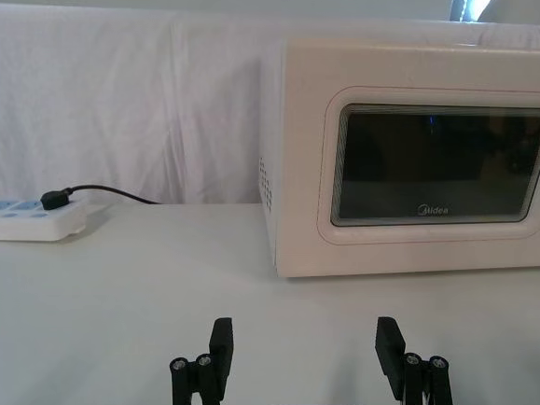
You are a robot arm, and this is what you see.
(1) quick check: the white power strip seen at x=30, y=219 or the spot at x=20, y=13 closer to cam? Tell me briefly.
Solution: The white power strip seen at x=30, y=219, I think.
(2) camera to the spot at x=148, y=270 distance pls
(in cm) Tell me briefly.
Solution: Depth: 43.2 cm.
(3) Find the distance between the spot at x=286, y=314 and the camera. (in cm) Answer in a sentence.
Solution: It's 35.9 cm away.
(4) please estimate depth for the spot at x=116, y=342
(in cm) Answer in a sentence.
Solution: That's 32.3 cm.
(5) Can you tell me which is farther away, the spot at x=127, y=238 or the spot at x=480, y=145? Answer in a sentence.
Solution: The farther one is the spot at x=127, y=238.
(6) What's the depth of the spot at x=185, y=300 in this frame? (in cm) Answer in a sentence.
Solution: The camera is 37.8 cm from the spot at x=185, y=300.
